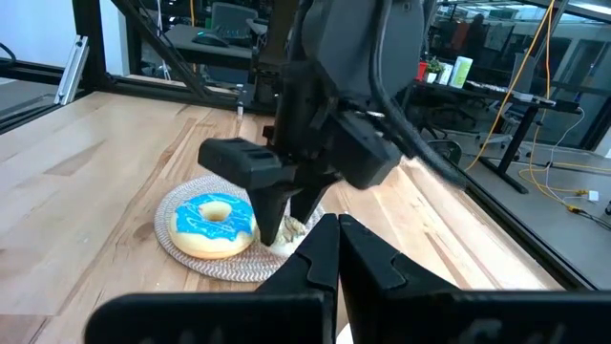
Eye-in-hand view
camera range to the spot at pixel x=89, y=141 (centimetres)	47
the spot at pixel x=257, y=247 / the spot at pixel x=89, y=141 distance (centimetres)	34
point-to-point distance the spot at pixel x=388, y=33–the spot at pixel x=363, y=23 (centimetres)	2
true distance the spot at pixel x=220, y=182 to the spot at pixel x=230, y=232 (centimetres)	14
